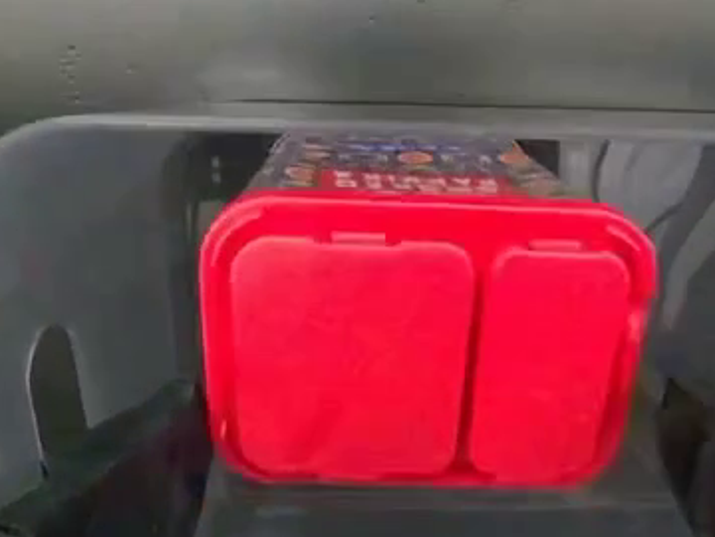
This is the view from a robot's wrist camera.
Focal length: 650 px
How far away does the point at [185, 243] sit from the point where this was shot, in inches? Roughly 6.7 in
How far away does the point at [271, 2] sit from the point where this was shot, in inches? Roughly 5.9 in
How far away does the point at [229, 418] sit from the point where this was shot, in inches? Roughly 3.5 in
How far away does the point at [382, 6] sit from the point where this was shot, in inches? Roughly 5.9 in
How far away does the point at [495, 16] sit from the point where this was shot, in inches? Roughly 6.0 in
